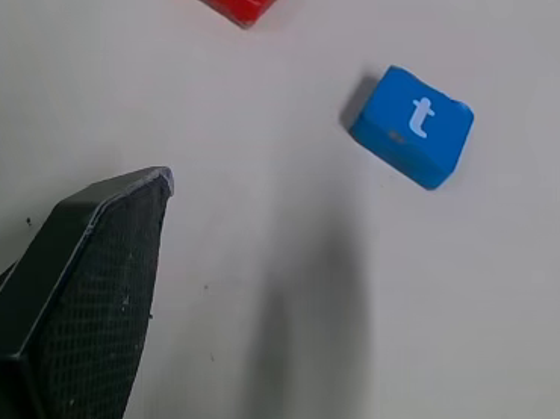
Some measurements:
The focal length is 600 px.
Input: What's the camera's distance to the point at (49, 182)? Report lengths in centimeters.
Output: 12.7cm
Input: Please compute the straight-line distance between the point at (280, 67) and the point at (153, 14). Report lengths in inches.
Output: 1.6in
